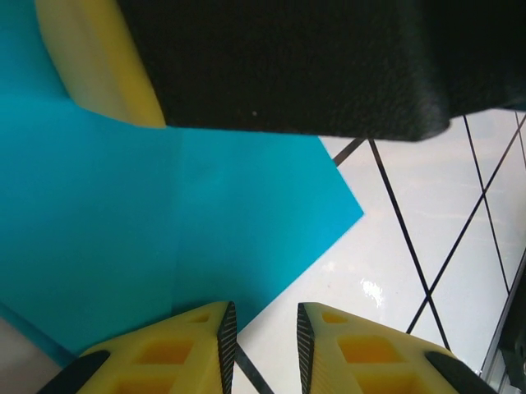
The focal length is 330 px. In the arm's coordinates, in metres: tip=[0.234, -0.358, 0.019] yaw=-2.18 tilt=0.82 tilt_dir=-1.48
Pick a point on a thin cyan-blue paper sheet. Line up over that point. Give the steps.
Thin cyan-blue paper sheet: at (132, 226)
Spot straight below the gripper: (244, 308)
Gap right in the image ≈ -0.035 m
Gap up in the image ≈ 0.027 m
Image right, in the arm's axes = (cos(yaw), sin(yaw)) = (cos(-2.18), sin(-2.18)) = (-0.572, -0.820)
Image up, in the arm's axes = (-sin(yaw), cos(yaw)) = (0.820, -0.572)
Move = gap right * image right + gap up * image up = -0.035 * (-0.572, -0.820) + 0.027 * (0.820, -0.572) = (0.042, 0.013) m
Goal = tip + move = (0.234, -0.358) + (0.042, 0.013) = (0.276, -0.345) m
Length of the move = sqrt(0.042^2 + 0.013^2) = 0.044 m
Lined up before moving (within 0.02 m)? 0.044 >= 0.02, so no
